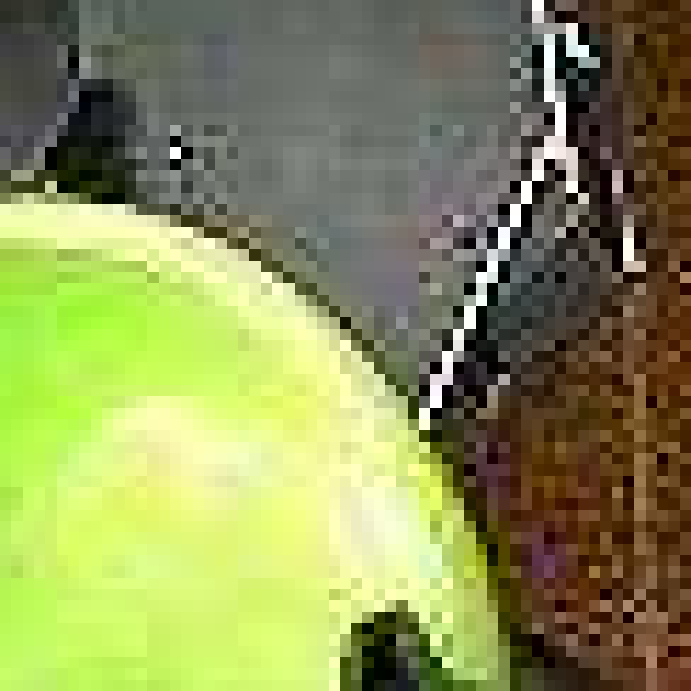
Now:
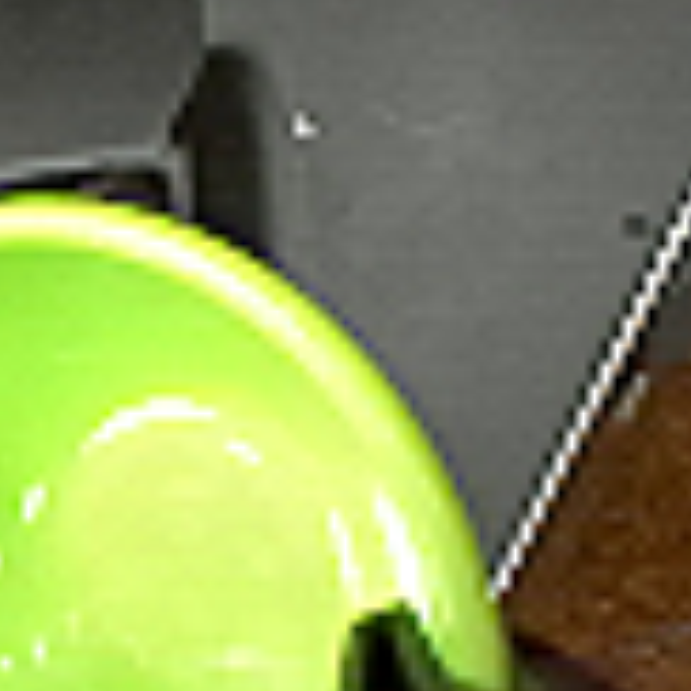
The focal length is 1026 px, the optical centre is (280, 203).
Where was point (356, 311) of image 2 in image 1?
hidden
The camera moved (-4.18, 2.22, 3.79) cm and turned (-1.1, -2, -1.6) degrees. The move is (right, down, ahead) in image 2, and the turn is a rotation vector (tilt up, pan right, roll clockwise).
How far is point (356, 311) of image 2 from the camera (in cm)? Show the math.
Same point in image 1: hidden, so can't triangulate
Depth by eye ≈ 42.6 cm
